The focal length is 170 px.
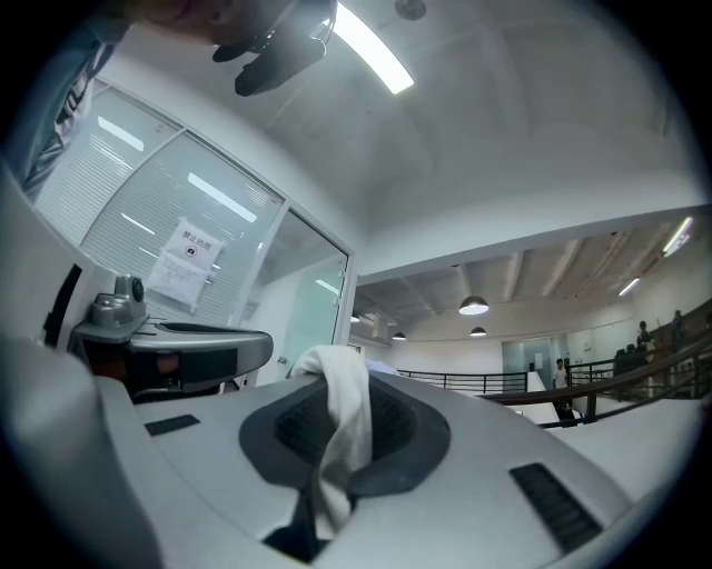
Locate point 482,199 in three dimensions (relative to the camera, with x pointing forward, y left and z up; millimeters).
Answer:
(1348, -1253, 833)

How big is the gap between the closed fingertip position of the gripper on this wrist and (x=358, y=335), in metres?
5.236

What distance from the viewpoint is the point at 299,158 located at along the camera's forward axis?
4.912 ft

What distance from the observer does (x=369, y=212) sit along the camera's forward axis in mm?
2328

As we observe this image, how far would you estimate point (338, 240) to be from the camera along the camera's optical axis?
174.9 cm

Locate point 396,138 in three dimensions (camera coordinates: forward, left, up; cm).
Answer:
(165.5, -48.8, 177.0)

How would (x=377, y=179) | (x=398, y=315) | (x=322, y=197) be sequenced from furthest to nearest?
(x=398, y=315) > (x=377, y=179) > (x=322, y=197)

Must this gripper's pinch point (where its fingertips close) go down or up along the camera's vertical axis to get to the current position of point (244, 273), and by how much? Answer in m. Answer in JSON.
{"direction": "up", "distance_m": 0.111}

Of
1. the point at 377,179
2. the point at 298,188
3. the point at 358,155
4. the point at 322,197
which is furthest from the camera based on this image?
the point at 377,179

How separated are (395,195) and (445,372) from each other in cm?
571.7

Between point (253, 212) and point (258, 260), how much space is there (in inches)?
14.76

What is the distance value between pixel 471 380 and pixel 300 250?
6519 mm

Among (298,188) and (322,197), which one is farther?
(322,197)

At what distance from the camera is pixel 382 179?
7.076ft

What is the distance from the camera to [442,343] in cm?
532.0

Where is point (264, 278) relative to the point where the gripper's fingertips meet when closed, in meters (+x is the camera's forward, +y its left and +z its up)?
(1.066, 0.689, 0.086)

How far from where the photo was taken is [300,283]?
1.439 m

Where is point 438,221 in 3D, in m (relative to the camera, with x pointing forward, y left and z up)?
(1.576, -0.846, 0.630)

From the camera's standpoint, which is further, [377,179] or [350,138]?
[377,179]

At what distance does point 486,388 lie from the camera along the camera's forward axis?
4384 millimetres

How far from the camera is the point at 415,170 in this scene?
6.430 ft

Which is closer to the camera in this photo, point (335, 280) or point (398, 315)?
point (335, 280)

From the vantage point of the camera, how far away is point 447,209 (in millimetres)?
1569

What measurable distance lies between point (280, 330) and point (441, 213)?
1900mm

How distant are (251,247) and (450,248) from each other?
1.598m

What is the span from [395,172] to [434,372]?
19.703 ft

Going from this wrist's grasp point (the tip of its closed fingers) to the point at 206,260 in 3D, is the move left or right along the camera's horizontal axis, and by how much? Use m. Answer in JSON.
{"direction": "left", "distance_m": 0.890}
